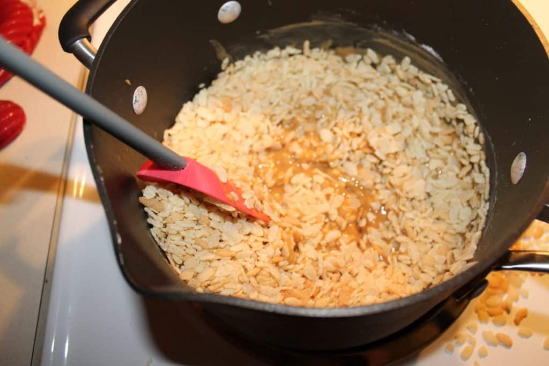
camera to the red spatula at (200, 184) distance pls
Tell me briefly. 39 cm.
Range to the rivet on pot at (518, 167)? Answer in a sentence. It's 39 cm away.
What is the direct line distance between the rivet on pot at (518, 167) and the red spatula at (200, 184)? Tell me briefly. Just about 19 cm.
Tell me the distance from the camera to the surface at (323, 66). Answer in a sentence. It's 49 cm away.
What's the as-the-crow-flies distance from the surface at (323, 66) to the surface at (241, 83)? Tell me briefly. 6 cm or so.
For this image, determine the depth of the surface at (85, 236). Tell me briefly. 42 cm, roughly.
